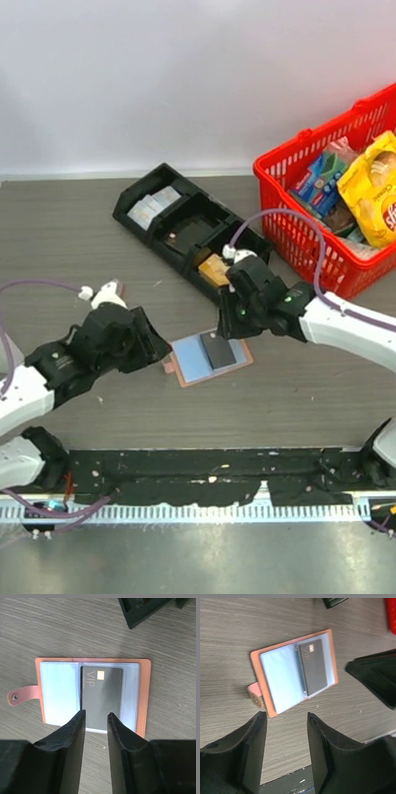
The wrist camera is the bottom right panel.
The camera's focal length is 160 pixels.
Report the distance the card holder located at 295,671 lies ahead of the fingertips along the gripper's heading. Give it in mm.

Estimated 111 mm.

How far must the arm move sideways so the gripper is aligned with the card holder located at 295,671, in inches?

From here, 0.5 in to the right.

